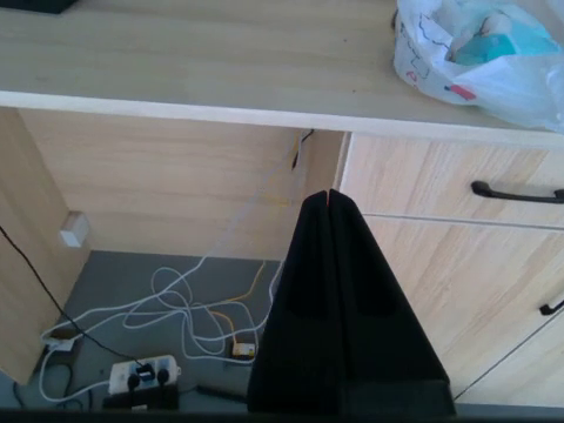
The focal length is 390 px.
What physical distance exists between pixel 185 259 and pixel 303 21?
1.040 m

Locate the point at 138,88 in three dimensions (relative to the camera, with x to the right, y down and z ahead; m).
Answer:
(-0.148, -0.127, 0.413)

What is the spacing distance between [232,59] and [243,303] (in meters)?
0.989

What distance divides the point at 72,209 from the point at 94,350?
449mm

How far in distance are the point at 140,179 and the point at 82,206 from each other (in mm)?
246

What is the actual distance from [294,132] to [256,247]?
523 mm

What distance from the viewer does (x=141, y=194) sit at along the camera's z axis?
1221mm

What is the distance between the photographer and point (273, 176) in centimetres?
114.2

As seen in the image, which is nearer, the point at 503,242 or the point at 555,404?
the point at 503,242

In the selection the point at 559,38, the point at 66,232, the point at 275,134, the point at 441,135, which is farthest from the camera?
the point at 66,232

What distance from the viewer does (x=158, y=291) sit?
133.7 centimetres

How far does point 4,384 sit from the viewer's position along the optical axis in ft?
3.790

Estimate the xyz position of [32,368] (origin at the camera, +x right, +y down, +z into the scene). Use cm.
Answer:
(-72.7, 46.0, 116.6)

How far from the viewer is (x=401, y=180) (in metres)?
0.486

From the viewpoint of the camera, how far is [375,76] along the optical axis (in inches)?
18.60

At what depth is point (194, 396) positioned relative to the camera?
114.2 centimetres

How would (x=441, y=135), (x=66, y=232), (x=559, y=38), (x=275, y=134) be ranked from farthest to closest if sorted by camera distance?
(x=66, y=232)
(x=275, y=134)
(x=559, y=38)
(x=441, y=135)

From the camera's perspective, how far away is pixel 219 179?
1.161 meters

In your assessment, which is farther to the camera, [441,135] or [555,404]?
[555,404]

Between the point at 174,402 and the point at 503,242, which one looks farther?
the point at 174,402

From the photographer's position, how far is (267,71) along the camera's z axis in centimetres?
45.7

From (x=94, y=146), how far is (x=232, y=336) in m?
0.699

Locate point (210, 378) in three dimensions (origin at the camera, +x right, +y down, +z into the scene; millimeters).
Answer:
(-211, 510, 1177)
